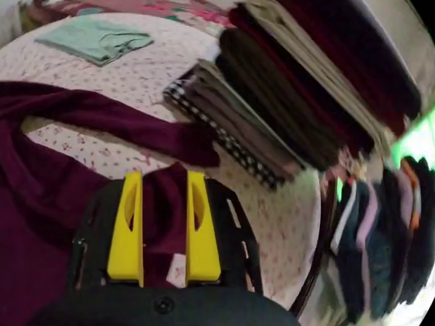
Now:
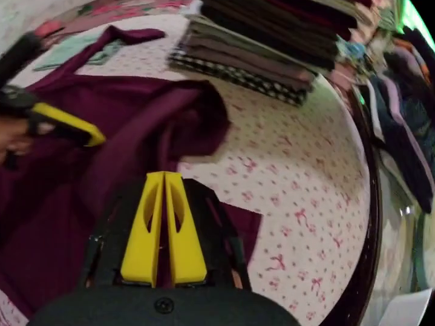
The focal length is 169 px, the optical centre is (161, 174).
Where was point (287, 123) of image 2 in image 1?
[250, 207]
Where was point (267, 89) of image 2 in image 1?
[249, 164]
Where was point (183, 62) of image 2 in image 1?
[178, 102]
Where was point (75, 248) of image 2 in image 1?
[19, 266]
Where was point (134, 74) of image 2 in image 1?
[125, 95]
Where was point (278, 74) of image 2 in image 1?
[264, 156]
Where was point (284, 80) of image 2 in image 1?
[268, 164]
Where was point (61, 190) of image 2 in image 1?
[15, 207]
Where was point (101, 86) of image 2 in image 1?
[85, 99]
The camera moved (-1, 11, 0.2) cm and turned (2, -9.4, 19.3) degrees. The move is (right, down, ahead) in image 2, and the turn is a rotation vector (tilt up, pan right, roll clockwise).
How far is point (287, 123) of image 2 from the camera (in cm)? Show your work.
Match in image 1: (250, 207)
Lens distortion: too large to triangulate
Depth by eye ≈ 28.5 cm
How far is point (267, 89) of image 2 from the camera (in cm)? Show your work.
Match in image 1: (249, 164)
Lens distortion: too large to triangulate
Depth by eye ≈ 31.4 cm
